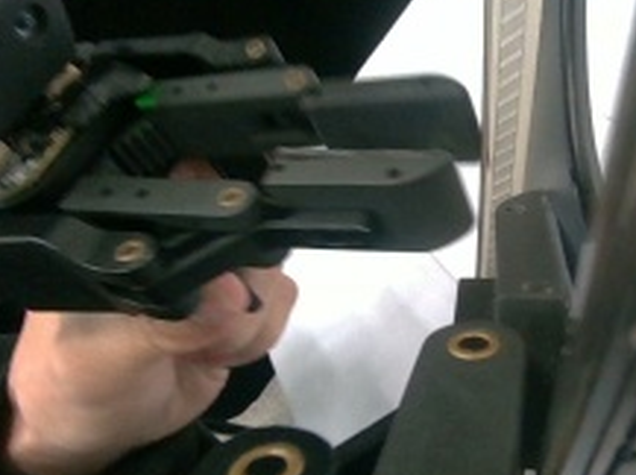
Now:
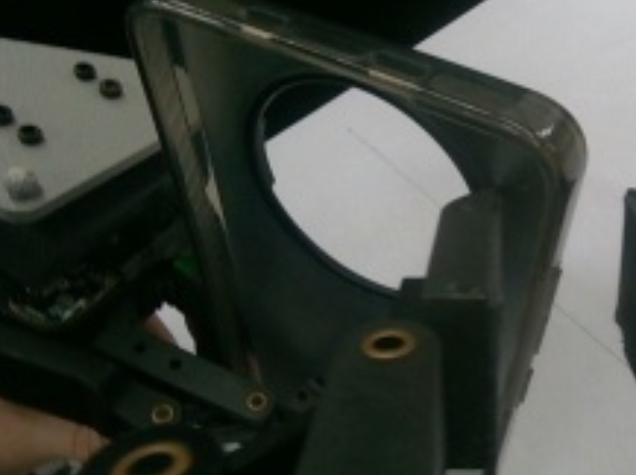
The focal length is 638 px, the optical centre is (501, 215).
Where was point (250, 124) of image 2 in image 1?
moved
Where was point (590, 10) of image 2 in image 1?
out of view
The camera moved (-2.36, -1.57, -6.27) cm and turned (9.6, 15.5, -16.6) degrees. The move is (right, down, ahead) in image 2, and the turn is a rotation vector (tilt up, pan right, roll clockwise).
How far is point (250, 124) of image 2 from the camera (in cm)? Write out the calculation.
Match in image 1: it moved, so can't triangulate
Depth ≈ 12.7 cm
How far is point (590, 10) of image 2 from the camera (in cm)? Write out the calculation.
Match in image 1: out of view, so can't triangulate
Depth ≈ 46.2 cm
